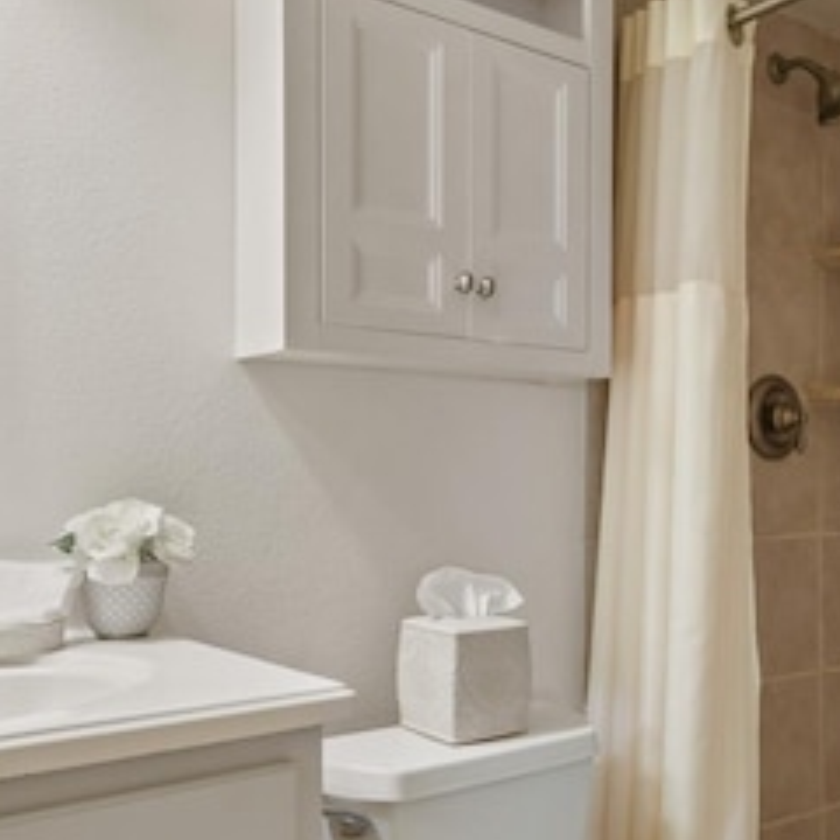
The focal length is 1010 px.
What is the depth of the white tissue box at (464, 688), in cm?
146.8
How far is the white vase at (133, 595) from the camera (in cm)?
135.0
